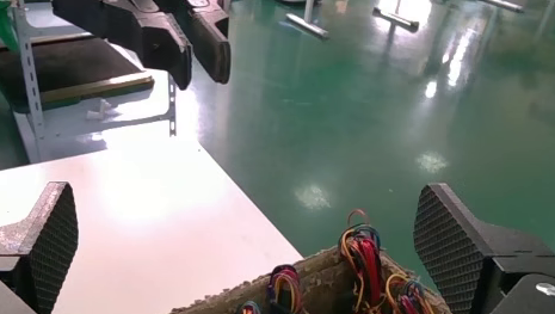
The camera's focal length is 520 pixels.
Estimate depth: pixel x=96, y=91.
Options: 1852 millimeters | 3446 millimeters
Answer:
1852 millimeters
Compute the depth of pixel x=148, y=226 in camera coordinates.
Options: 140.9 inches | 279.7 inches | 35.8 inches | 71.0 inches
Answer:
35.8 inches
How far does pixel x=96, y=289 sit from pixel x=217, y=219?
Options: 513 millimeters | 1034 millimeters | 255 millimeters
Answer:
255 millimeters
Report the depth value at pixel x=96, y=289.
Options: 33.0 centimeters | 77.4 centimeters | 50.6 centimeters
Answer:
77.4 centimeters
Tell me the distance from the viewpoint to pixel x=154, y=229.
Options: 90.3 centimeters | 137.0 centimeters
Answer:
90.3 centimeters
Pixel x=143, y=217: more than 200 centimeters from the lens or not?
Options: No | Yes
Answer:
No
